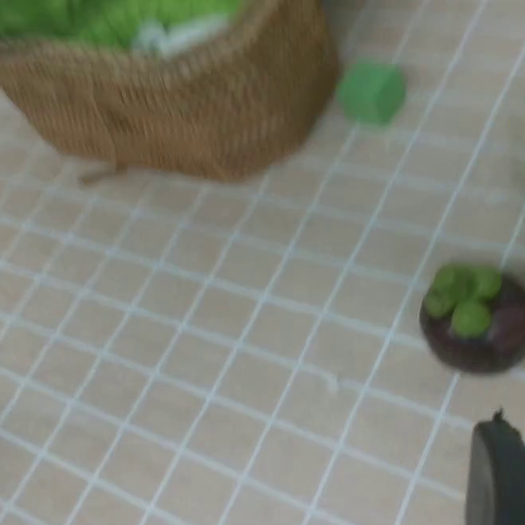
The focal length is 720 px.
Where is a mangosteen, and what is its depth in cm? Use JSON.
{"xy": [478, 311], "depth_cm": 38.0}
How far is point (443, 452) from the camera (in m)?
0.41
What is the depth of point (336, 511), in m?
0.41
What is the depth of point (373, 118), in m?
0.55
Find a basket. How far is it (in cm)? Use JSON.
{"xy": [205, 112], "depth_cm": 49.3}
